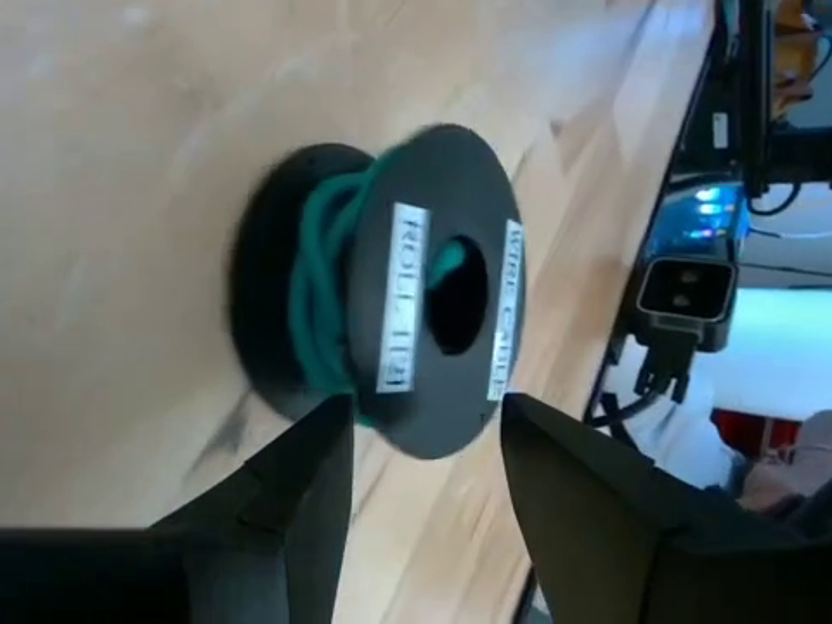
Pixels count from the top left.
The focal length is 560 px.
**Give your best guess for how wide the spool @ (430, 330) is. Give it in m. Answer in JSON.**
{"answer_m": 0.047}

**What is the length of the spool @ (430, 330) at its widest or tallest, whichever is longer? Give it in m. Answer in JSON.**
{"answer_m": 0.068}

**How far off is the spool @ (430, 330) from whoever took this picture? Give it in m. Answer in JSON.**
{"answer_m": 0.110}

